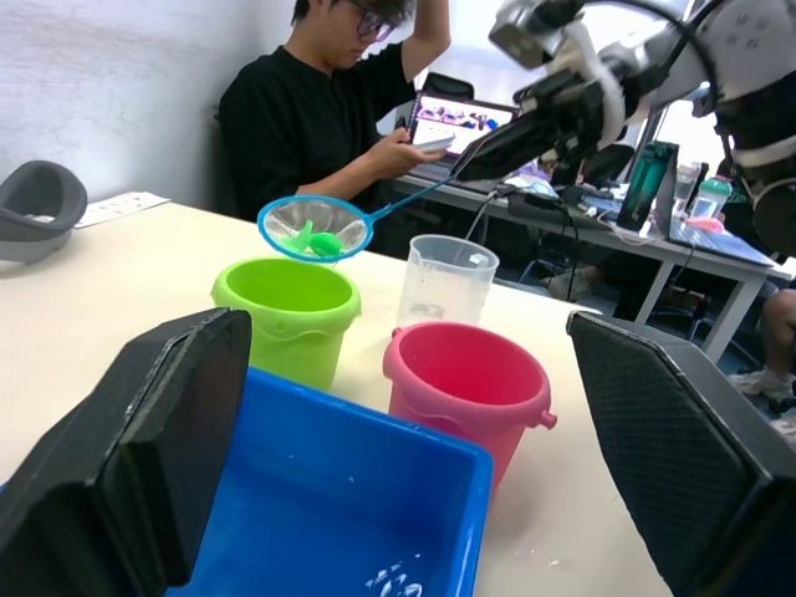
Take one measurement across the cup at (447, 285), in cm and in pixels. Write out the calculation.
Actual size ~ 9.4 cm
Edge pixels: (405, 278), (487, 292)
Size in pixels = sqrt((487 - 405)**2 + (292 - 278)**2) = 83 px
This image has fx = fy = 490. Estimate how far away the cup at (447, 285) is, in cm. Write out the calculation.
Depth = focal length * actual size / size in pixels = 490 * 9.4 / 83 = 55.5 cm
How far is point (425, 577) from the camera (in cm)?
27.6
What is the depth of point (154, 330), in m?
0.077
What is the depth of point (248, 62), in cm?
111.3
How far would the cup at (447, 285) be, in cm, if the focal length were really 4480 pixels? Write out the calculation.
Depth = focal length * actual size / size in pixels = 4480 * 9.4 / 83 = 507.4 cm
